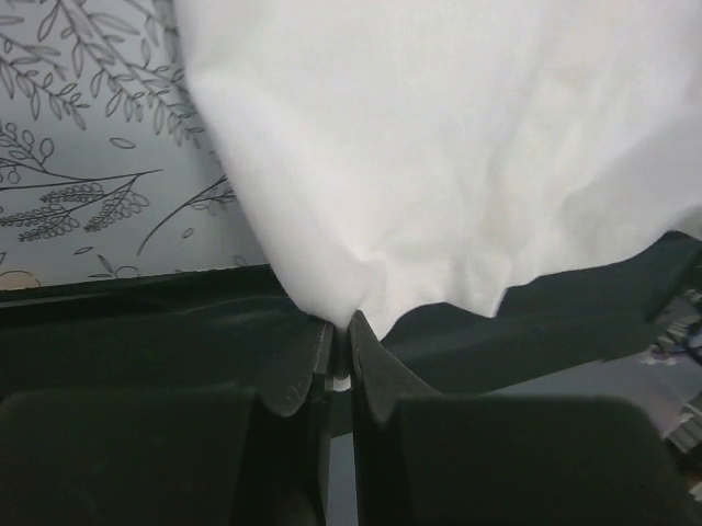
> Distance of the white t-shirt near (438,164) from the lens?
about 0.157 m
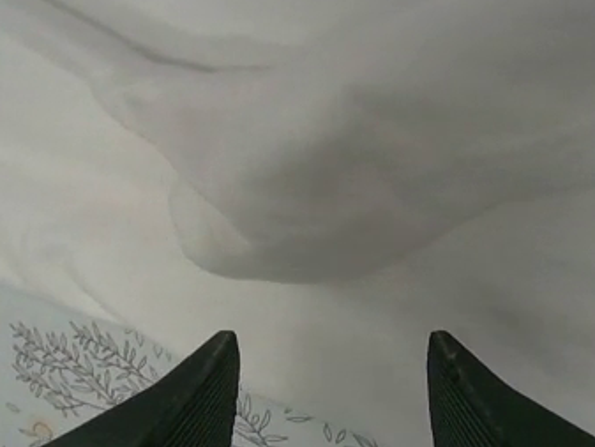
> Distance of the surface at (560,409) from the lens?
about 0.180 m
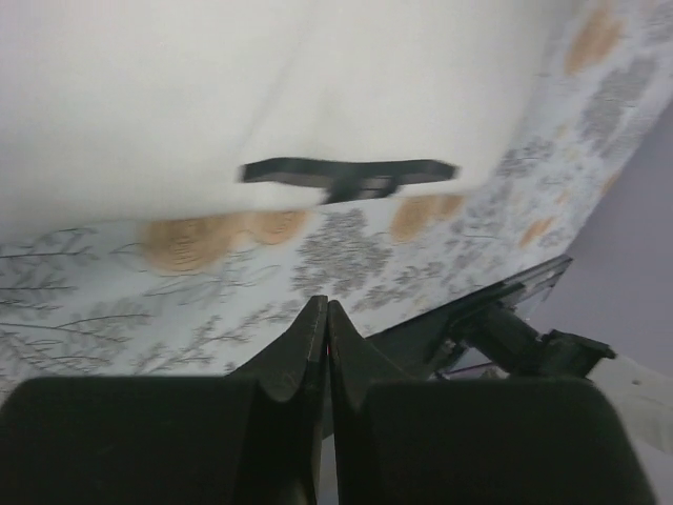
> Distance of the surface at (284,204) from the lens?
about 0.169 m
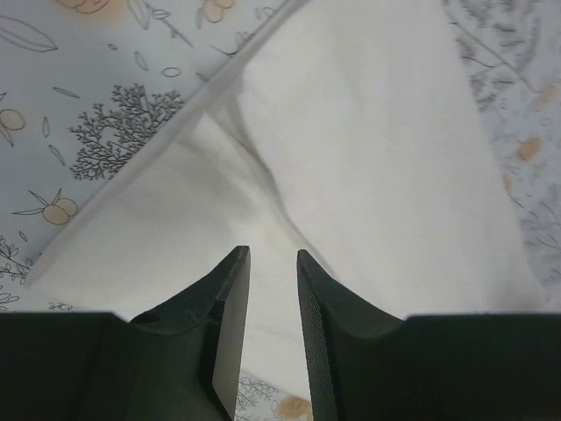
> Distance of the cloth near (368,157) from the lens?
about 0.200 m
